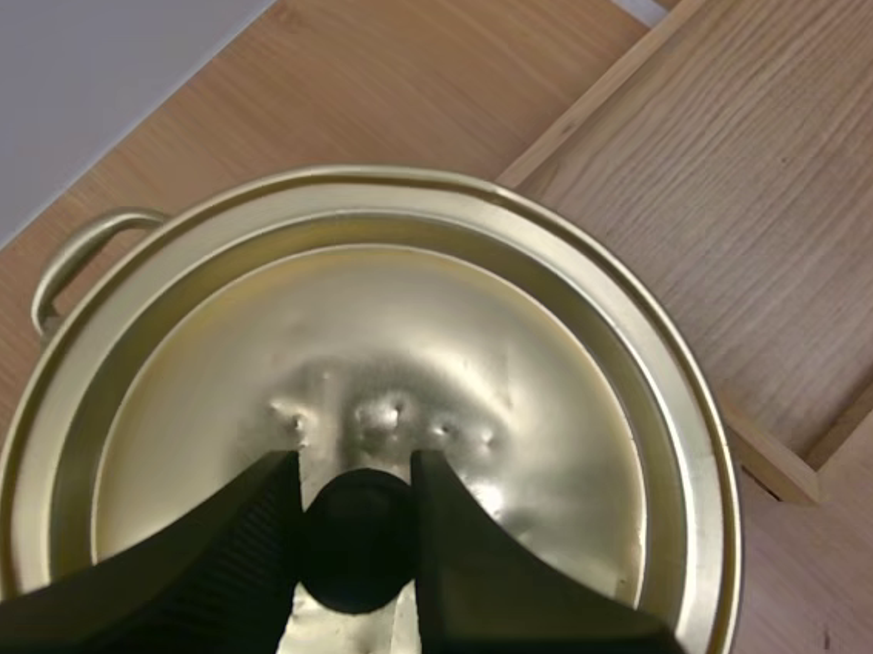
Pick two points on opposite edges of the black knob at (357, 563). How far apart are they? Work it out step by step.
Actual size: about 2.8 cm
Edges: (357, 470), (357, 614)
Apparent size = 614 - 470 = 144 px
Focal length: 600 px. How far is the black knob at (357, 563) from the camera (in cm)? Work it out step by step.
Depth = focal length * actual size / apparent size = 600 * 2.8 / 144 = 11.7 cm
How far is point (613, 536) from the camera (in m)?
0.14
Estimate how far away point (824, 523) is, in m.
0.22
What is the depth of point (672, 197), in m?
0.24
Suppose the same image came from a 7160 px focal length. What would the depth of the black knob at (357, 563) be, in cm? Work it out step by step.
Depth = focal length * actual size / apparent size = 7160 * 2.8 / 144 = 139.2 cm
